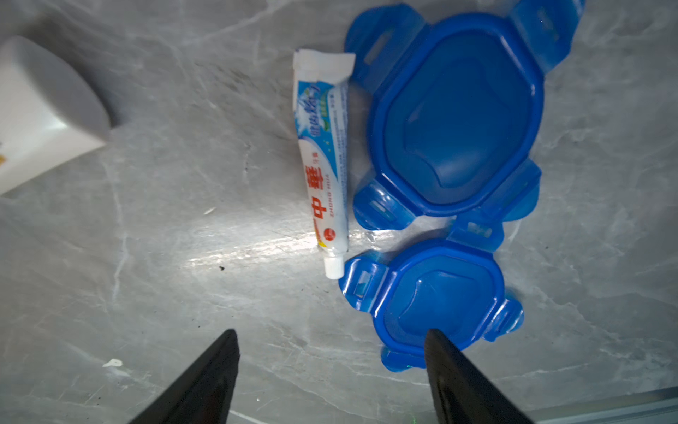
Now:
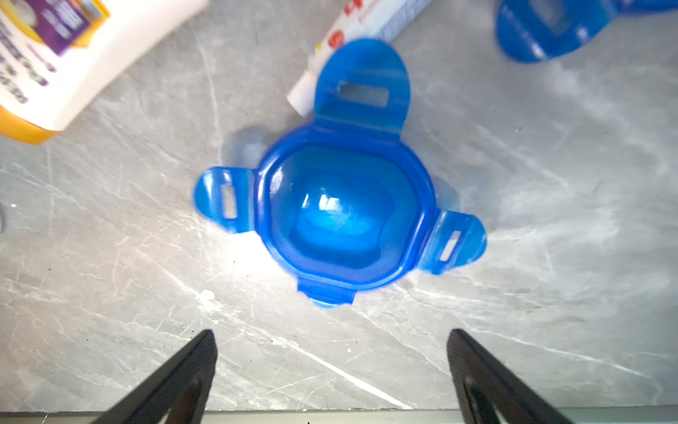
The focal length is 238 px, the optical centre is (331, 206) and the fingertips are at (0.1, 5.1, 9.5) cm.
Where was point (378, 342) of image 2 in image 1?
[282, 391]
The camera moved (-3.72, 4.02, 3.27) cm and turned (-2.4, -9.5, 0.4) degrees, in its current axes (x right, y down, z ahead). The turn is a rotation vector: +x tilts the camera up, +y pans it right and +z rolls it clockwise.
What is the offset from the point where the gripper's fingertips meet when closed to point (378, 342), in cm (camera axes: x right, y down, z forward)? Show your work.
Match in image 1: (282, 391)
Lens distortion: small
With the camera's turn undone = (282, 391) rotated by (2.4, 9.5, -0.4) degrees = (324, 372)
Disparity in x = 324 − 378 = -54 px
Pixels from centre = 324 − 331 = -7 px
Depth = (focal length × move right − pixels from centre × move ahead) ÷ disparity = (238 × (-3.72) − (-7) × 3.27) ÷ (-54) = (-885.36 − (-22.89)) ÷ (-54) = -862.47 ÷ (-54) = 16.0 cm
Right of the camera ≈ 3.1 cm
Down from the camera ≈ 8.6 cm
Offset = (right, down, depth) − fingertips = (3.1, 8.6, 16.0) − (0.1, 5.1, 9.5) = (3.0, 3.5, 6.5) cm
Between the fingers? no
